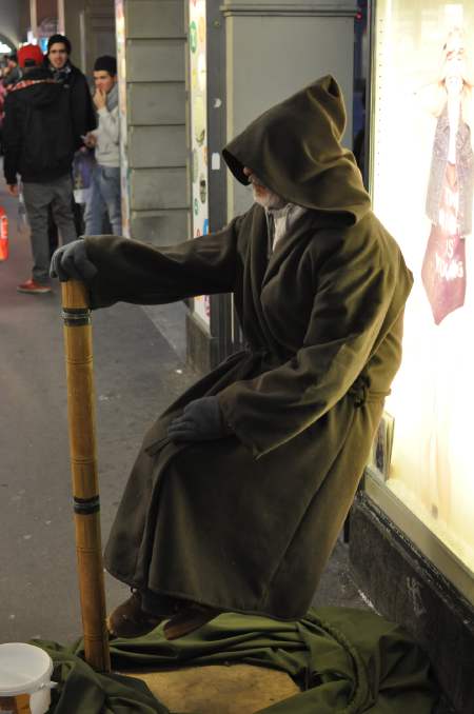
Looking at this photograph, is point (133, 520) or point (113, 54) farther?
point (113, 54)

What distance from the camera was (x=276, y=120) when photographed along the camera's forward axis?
2.53 m

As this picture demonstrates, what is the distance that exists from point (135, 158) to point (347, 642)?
6708mm

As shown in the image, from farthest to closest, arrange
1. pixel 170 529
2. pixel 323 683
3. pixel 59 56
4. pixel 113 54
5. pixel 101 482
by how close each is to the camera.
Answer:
pixel 113 54, pixel 59 56, pixel 101 482, pixel 323 683, pixel 170 529

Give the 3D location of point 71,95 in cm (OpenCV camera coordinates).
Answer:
(-139, -219, 849)

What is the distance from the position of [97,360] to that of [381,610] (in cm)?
361

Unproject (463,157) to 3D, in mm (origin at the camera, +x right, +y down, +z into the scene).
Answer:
(656, -577, 2930)

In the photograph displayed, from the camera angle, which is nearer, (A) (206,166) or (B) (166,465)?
(B) (166,465)

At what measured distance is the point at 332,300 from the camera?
250 centimetres

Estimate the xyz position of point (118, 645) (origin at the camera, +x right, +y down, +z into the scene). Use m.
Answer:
(-0.39, 0.95, 3.32)

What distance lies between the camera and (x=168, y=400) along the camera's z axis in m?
5.99

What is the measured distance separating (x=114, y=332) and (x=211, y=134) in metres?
2.59

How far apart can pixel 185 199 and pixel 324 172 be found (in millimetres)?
7156

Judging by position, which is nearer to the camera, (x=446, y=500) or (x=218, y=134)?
(x=446, y=500)

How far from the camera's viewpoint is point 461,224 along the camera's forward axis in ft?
9.78

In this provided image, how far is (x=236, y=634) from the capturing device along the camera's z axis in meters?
3.40

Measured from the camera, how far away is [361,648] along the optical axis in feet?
10.8

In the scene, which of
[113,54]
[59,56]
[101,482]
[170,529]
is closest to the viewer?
[170,529]

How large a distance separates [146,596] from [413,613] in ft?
3.64

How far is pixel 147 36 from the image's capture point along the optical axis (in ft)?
29.7

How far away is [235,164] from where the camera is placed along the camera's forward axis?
2789 millimetres

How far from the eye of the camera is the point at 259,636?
3.38 metres

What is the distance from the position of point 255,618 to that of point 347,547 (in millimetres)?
845
